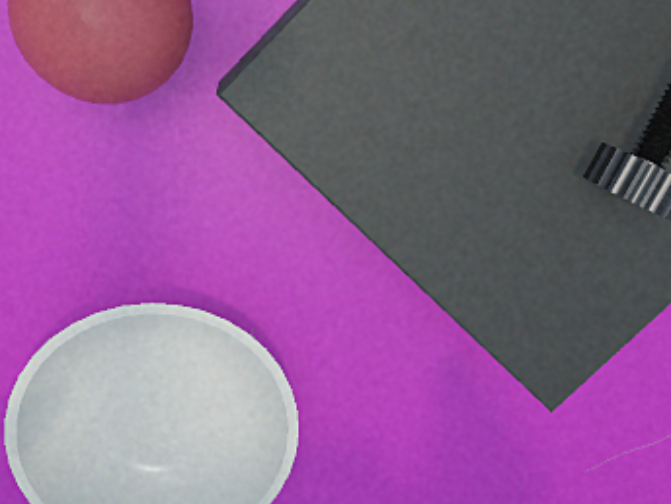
Q: What distance separates the ball at x=100, y=12 from the camera?
A: 2 inches
B: 13 inches
C: 6 inches
D: 3 inches
A: C
Q: What distance separates the bowl at x=151, y=430 from the camera?
A: 3 inches
B: 9 inches
C: 2 inches
D: 6 inches
A: B
Q: Is point x=106, y=61 further back in the scene than point x=151, y=145?
A: No
B: Yes
A: A
Q: the box at x=521, y=88 further from lens than point x=552, y=420
A: No
B: Yes
A: A
Q: Point x=363, y=18 is how far from the camera?
A: 10 inches
B: 7 inches
C: 15 inches
D: 22 inches
A: B
